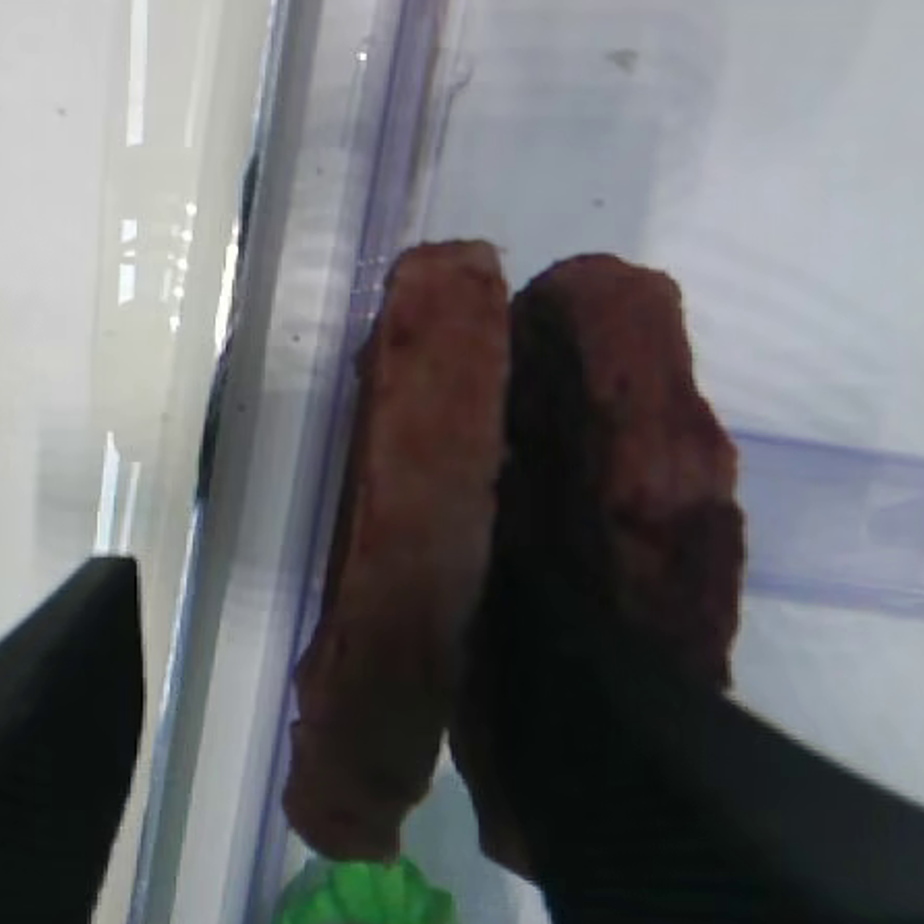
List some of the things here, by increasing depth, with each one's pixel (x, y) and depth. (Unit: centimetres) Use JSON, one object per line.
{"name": "brown toy meat strip", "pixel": [378, 676], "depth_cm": 11.2}
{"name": "brown toy meat strip", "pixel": [620, 477], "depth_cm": 11.3}

